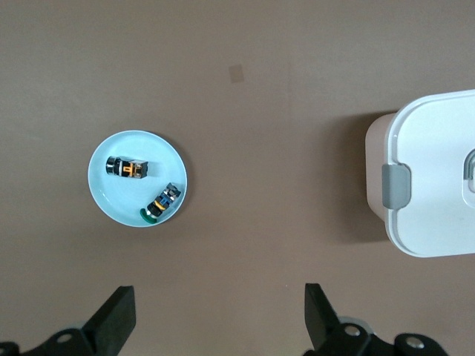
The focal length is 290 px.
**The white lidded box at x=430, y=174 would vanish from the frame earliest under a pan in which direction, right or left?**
left

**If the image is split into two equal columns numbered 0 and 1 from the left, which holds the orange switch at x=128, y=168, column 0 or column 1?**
column 0

